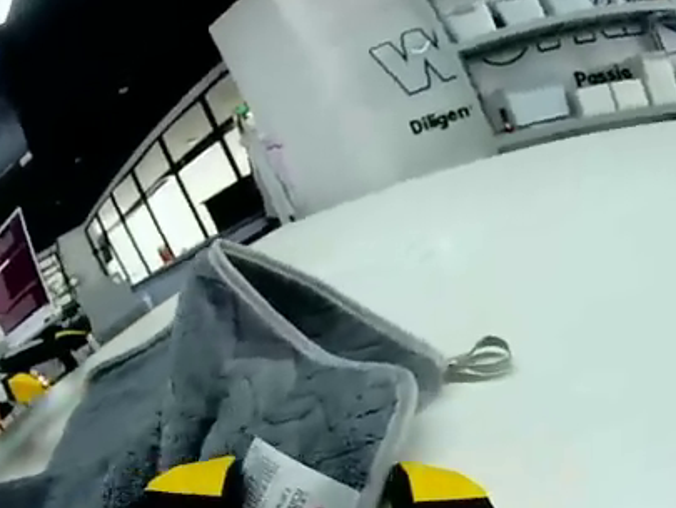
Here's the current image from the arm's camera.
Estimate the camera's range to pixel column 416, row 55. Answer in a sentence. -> From the viewpoint of this photo, pixel column 416, row 55 is 225 centimeters away.
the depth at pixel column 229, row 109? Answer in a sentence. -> The camera is separated from pixel column 229, row 109 by 372 centimeters.
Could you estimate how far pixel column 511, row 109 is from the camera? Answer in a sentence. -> The z-distance from the camera to pixel column 511, row 109 is 184 centimeters.
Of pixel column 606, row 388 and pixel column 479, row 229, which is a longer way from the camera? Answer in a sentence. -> Of the pair pixel column 606, row 388 and pixel column 479, row 229, the one farther out is pixel column 479, row 229.
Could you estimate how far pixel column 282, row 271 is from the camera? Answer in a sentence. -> Pixel column 282, row 271 appears at a camera distance of 17 centimeters.
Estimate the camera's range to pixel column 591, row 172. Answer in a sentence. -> Pixel column 591, row 172 sits 40 centimeters from the camera.
